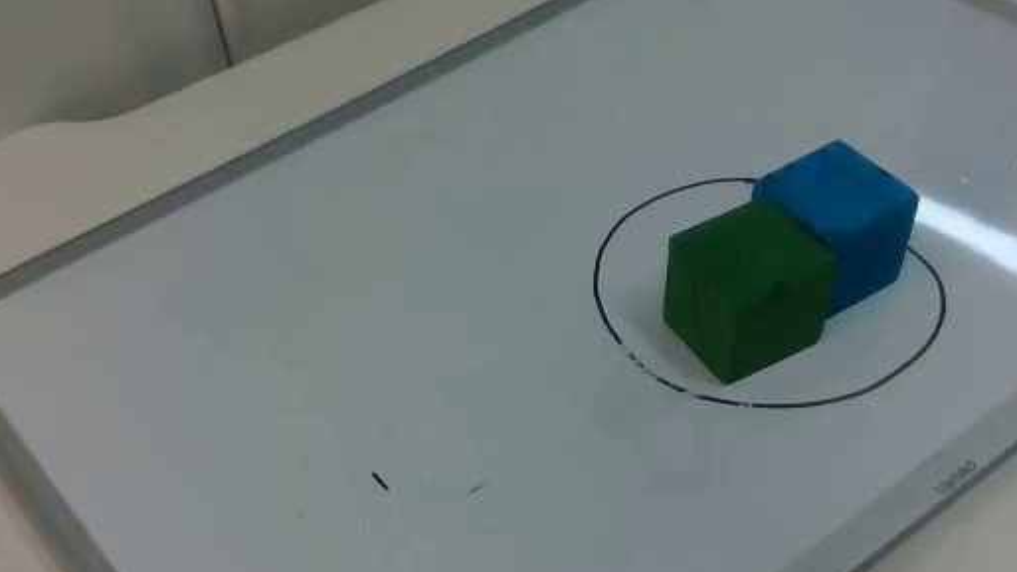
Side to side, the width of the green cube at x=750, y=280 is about 7.5 centimetres.
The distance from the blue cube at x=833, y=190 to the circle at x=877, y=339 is 6.8 centimetres.
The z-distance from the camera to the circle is 53.5 centimetres.
